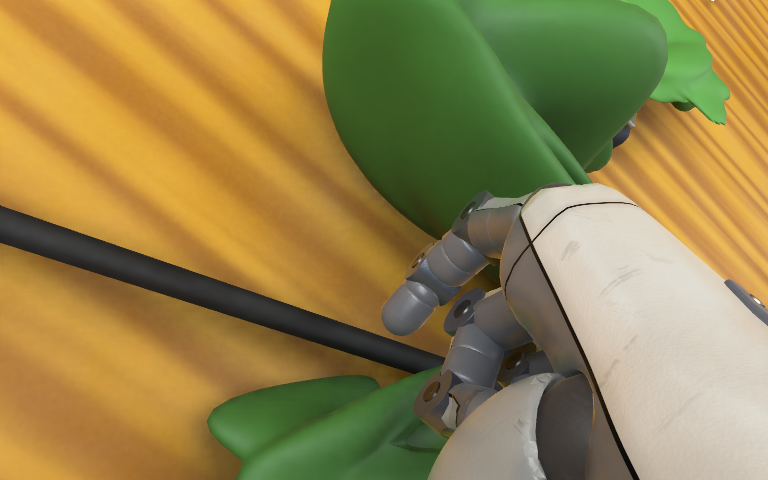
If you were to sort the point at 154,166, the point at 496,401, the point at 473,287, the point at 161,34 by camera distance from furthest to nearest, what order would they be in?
1. the point at 473,287
2. the point at 161,34
3. the point at 154,166
4. the point at 496,401

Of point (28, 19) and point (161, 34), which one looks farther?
point (161, 34)

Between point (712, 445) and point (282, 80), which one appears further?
point (282, 80)

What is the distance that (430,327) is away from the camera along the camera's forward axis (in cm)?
26.6

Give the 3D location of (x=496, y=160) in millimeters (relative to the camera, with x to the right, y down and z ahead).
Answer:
(36, -25, 211)

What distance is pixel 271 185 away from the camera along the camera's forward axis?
24.6 cm

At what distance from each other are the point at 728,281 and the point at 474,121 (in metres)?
0.109

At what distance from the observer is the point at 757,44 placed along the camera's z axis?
682 millimetres

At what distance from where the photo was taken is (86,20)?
22.5 cm

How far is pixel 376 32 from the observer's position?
0.192m

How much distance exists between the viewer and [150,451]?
18.6 cm

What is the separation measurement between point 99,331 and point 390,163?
0.375 ft

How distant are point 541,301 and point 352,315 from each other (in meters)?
0.137

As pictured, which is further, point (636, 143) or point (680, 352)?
point (636, 143)

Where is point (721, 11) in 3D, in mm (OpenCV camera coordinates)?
(334, -226, 651)

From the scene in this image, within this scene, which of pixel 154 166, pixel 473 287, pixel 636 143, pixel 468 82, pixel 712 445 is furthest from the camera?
pixel 636 143

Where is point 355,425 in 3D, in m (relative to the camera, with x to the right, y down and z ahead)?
(-0.008, 0.053, 0.187)

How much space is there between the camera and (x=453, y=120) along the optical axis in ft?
0.674

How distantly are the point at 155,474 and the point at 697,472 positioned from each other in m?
0.154

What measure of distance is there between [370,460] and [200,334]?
0.066 m

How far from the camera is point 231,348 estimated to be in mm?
212

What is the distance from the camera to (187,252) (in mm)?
215

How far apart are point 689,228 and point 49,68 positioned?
385 mm
